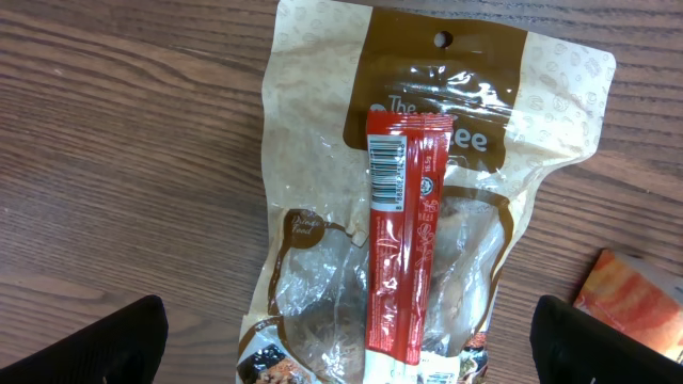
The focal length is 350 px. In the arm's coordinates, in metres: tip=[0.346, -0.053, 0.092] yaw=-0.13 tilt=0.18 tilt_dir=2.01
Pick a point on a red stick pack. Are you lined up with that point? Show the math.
Red stick pack: at (400, 245)
Going straight down, the gripper lands at: (355, 219)
Offset right in the picture: about 0.020 m
Offset up in the picture: about -0.008 m
Picture right, in the arm's axes = (cos(yaw), sin(yaw)) = (cos(-0.13), sin(-0.13)) = (0.992, -0.130)
Picture up, in the arm's axes = (-sin(yaw), cos(yaw)) = (0.130, 0.992)
Move = offset right * picture right + offset up * picture up = 0.020 * (0.992, -0.130) + (-0.008) * (0.130, 0.992) = (0.019, -0.011) m
New position = tip + move = (0.346, -0.053) + (0.019, -0.011) = (0.365, -0.064) m
Distance to move = sqrt(0.019^2 + (-0.011)^2) = 0.022 m
Lined up (within 0.02 m)? 0.022 >= 0.02, so no
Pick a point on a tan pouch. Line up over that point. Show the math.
Tan pouch: at (321, 128)
Going straight down, the gripper lands at: (355, 219)
Offset right in the picture: about -0.016 m
Offset up in the picture: about 0.041 m
Picture right, in the arm's axes = (cos(yaw), sin(yaw)) = (cos(-0.13), sin(-0.13)) = (0.992, -0.130)
Picture up, in the arm's axes = (-sin(yaw), cos(yaw)) = (0.130, 0.992)
Move = offset right * picture right + offset up * picture up = -0.016 * (0.992, -0.130) + 0.041 * (0.130, 0.992) = (-0.011, 0.043) m
New position = tip + move = (0.346, -0.053) + (-0.011, 0.043) = (0.335, -0.010) m
Distance to move = sqrt((-0.011)^2 + 0.043^2) = 0.044 m
Lined up to begin with (within 0.02 m)? 0.044 >= 0.02, so no
